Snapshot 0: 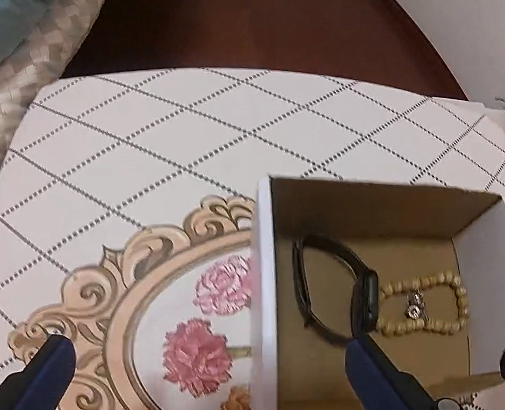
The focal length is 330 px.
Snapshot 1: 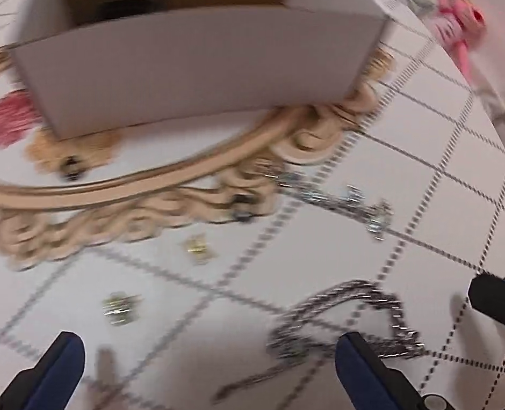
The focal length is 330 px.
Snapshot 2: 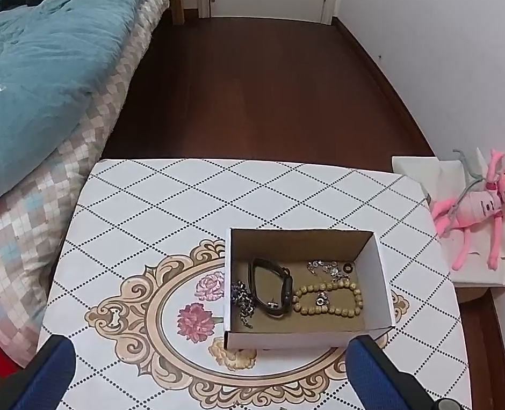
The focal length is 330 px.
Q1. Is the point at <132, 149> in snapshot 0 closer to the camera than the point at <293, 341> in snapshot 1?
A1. no

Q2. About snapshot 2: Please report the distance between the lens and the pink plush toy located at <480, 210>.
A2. roughly 0.757 m

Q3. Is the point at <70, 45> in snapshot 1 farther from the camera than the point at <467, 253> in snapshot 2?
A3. no

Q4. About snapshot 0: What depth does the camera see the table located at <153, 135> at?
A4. roughly 0.262 m

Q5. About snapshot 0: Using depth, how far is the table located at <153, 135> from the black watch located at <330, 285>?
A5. roughly 0.182 m

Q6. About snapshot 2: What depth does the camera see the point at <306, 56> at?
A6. roughly 1.718 m

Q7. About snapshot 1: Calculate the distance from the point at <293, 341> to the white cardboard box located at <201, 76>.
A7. roughly 0.129 m

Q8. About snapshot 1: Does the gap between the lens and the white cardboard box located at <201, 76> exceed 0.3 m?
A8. no

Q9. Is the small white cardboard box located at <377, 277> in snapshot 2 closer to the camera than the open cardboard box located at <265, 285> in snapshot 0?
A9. no

